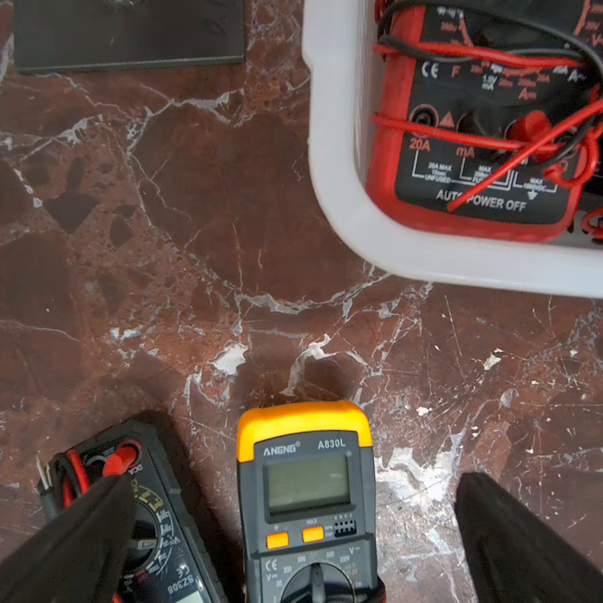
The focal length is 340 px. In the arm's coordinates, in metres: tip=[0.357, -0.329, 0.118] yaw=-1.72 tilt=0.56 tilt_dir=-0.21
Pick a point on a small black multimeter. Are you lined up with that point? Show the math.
Small black multimeter: pixel (304, 444)
Spot straight below the gripper: (288, 423)
Offset right in the image ≈ 0.008 m
Offset up in the image ≈ -0.010 m
Image right, in the arm's axes = (cos(yaw), sin(yaw)) = (cos(-1.72), sin(-1.72)) = (-0.149, -0.989)
Image up, in the arm's axes = (-sin(yaw), cos(yaw)) = (0.989, -0.149)
Move = offset right × image right + offset up × image up = 0.008 × (-0.149, -0.989) + (-0.010) × (0.989, -0.149) = (-0.011, -0.006) m
Target = tip + move = (0.357, -0.329) + (-0.011, -0.006) = (0.346, -0.335) m
Length of the move = √((-0.011)² + (-0.006)²) = 0.013 m
Lined up (within 0.02 m)? 0.013 < 0.02, so yes
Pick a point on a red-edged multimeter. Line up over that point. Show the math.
Red-edged multimeter: pixel (472, 97)
Spot straight below the gripper: (288, 423)
Offset right in the image ≈ 0.070 m
Offset up in the image ≈ 0.126 m
Image right, in the arm's axes = (cos(yaw), sin(yaw)) = (cos(-1.72), sin(-1.72)) = (-0.149, -0.989)
Image up, in the arm's axes = (-sin(yaw), cos(yaw)) = (0.989, -0.149)
Move = offset right × image right + offset up × image up = 0.070 × (-0.149, -0.989) + 0.126 × (0.989, -0.149) = (0.114, -0.088) m
Target = tip + move = (0.357, -0.329) + (0.114, -0.088) = (0.471, -0.417) m
Length of the move = √(0.114² + (-0.088)²) = 0.144 m
Lined up already (within 0.02 m)? 0.144 ≥ 0.02, so no
